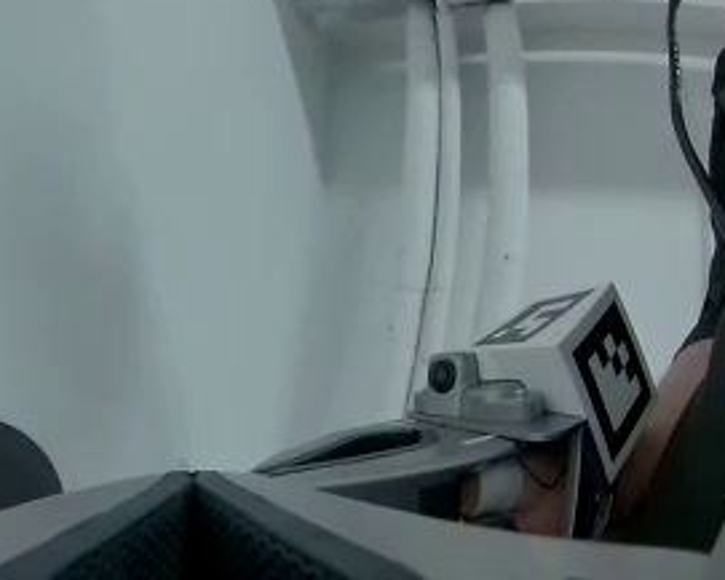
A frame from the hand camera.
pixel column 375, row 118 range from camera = 122.7cm
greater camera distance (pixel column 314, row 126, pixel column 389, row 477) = pixel column 314, row 126
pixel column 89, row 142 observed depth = 42.7cm
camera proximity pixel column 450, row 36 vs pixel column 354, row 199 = pixel column 450, row 36
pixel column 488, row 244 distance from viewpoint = 92.1cm
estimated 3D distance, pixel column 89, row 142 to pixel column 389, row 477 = 52.7cm
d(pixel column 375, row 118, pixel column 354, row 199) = 26.2cm
